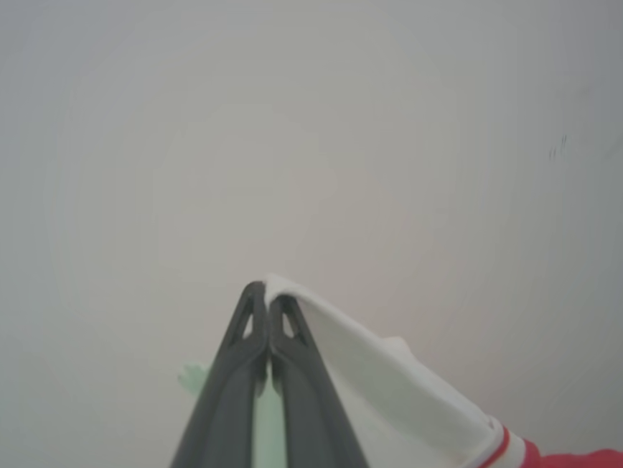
Q: How far does point x=202, y=146 sit from the pale wall at x=101, y=163? Answer in a sentence.
A: My estimate is 8.8 centimeters.
Q: Need depth of the pale wall at x=101, y=163 from the camera. Answer in a sentence.
A: It's about 28.5 centimeters away.
Q: Estimate how far point x=62, y=167 lies from point x=16, y=282 in the physical scene. Tell me briefly.
A: About 10.6 centimeters.
Q: Tell me how far into the scene point x=202, y=146 sits, measured from the camera. Answer in a sentence.
A: Point x=202, y=146 sits about 30.7 centimeters away.
Q: Please tell me the depth of point x=255, y=72 as seen from the camera. Tell me briefly.
A: 31.5 centimeters from the camera.
Q: Say the depth of point x=62, y=167. Tell me briefly.
A: Somewhere near 27.8 centimeters.
Q: What depth does the camera see point x=16, y=282 at? Tell me briefly.
A: Around 27.0 centimeters.
Q: How far does point x=139, y=117 lie from the point of view of this shot? Tell me briefly.
A: Roughly 29.4 centimeters.
